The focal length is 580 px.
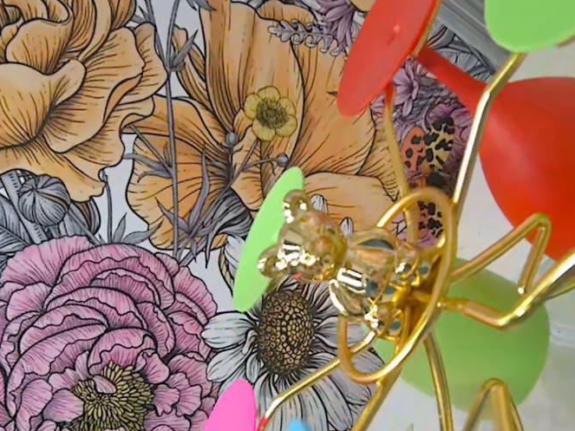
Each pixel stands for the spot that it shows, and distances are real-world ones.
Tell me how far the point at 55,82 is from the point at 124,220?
0.147 metres

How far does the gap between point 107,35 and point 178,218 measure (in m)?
0.192

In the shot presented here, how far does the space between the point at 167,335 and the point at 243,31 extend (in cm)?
34.3

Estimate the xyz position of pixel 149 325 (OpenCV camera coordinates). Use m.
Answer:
(-0.162, 0.128, 0.701)

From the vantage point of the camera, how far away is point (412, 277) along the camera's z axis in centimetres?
18.5

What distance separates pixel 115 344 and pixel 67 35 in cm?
31.5

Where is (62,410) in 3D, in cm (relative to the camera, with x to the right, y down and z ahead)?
(-25.8, 21.6, 67.9)

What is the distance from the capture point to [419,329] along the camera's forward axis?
177 millimetres

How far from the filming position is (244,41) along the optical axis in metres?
0.718

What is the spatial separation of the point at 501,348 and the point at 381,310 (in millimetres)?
156

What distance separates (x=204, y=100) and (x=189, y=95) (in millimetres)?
17

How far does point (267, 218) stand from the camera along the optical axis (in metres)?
0.322

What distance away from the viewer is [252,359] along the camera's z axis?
0.738 meters

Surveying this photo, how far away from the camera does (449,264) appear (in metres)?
0.175

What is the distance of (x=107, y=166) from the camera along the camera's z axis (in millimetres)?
682

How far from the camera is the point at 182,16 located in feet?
2.289

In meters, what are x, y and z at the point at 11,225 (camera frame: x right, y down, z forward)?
(-0.290, 0.017, 0.657)

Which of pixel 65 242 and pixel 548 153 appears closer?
pixel 548 153

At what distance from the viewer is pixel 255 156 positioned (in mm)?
729
